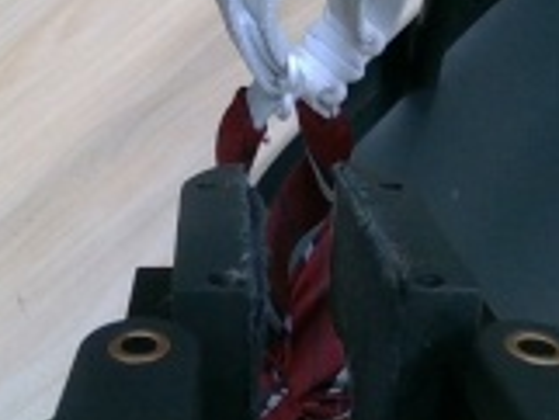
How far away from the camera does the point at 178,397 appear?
6.5 cm

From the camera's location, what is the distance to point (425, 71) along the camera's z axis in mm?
302

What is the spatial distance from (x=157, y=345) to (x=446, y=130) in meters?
0.247

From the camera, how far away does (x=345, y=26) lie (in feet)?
0.475

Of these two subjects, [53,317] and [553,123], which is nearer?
[53,317]

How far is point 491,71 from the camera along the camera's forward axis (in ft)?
1.025

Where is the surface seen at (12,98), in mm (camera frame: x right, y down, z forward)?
(-119, -49, 326)

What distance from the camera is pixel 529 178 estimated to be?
0.292m

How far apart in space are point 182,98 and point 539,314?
6.47 inches

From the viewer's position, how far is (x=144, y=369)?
68mm

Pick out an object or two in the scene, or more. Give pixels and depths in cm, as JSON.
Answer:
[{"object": "red cloth", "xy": [289, 355], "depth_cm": 22.2}]

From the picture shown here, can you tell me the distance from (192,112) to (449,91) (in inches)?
4.17

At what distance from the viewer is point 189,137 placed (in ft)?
1.023

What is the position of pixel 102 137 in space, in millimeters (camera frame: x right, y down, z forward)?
(-75, -31, 314)

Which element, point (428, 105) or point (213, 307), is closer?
point (213, 307)

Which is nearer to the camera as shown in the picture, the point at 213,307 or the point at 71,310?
the point at 213,307

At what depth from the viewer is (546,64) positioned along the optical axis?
1.026 feet

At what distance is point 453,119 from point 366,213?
22.0 cm
